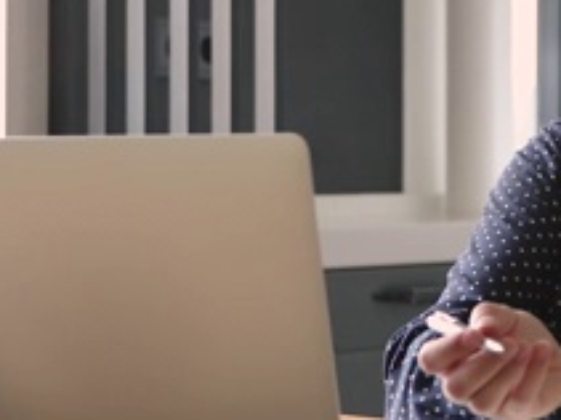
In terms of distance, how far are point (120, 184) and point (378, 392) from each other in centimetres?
193

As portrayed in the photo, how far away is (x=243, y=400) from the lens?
4.66 feet

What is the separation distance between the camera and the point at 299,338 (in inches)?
54.6

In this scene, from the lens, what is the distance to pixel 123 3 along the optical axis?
3184 mm

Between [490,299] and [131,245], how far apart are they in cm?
55

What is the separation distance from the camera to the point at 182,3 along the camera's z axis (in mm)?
3169

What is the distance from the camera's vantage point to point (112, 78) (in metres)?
3.17

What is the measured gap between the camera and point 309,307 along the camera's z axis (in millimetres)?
1377

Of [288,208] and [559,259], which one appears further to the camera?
[559,259]

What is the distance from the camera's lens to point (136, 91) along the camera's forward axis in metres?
3.14

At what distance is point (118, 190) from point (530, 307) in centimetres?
60

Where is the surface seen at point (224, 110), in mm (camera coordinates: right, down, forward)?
(-84, -150, 3176)

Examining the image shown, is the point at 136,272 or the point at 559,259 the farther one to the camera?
the point at 559,259

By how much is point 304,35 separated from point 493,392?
2.11m

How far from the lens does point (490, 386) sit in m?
1.49

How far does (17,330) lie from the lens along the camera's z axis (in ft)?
5.00

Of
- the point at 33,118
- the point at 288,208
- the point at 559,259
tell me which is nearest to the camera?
the point at 288,208

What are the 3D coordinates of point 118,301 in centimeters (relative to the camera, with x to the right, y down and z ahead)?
(-11, 6, 146)

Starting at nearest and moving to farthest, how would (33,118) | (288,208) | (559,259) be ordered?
(288,208) < (559,259) < (33,118)

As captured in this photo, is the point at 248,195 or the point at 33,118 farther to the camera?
the point at 33,118

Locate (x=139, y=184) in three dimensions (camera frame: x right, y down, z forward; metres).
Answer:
(-0.09, -0.02, 1.43)

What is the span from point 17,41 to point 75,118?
147 mm

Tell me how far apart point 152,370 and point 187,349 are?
0.03 meters
